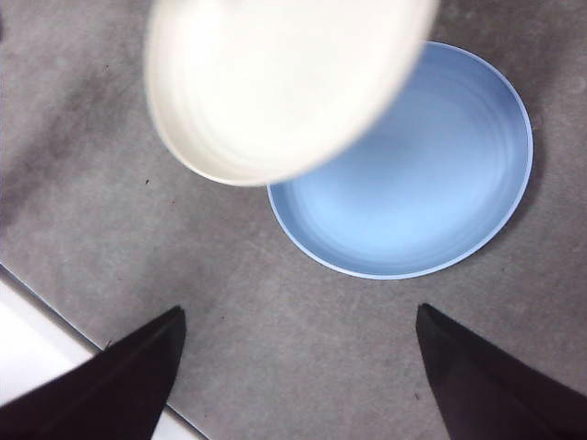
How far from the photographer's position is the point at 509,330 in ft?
0.907

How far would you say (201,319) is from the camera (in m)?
0.355

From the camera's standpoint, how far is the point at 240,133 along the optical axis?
281 millimetres

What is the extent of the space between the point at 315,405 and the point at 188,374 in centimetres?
11.0

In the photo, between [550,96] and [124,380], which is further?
[550,96]

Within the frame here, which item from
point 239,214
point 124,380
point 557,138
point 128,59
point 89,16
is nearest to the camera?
point 124,380

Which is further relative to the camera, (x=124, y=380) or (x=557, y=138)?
(x=557, y=138)

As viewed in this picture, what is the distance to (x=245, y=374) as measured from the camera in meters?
0.328

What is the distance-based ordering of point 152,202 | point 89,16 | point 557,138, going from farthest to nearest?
point 89,16 > point 152,202 > point 557,138

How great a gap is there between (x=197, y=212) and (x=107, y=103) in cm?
19.5

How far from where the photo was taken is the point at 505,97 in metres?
0.306

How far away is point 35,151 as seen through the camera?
1.626 feet

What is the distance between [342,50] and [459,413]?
0.689ft

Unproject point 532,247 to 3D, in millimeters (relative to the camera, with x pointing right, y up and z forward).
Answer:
(166, -19, 289)

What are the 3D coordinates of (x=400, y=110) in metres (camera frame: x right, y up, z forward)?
(0.090, 0.093, 0.350)

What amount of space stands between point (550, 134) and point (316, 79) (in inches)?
7.35

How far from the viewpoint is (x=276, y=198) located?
1.126ft

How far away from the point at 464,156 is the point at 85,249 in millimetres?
364

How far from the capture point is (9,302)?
0.433 metres

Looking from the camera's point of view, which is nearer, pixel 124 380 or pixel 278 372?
pixel 124 380

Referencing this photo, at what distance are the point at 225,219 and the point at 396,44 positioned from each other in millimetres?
215

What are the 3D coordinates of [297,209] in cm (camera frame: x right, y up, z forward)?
(0.3, 0.8, 34.6)

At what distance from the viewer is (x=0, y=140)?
525mm
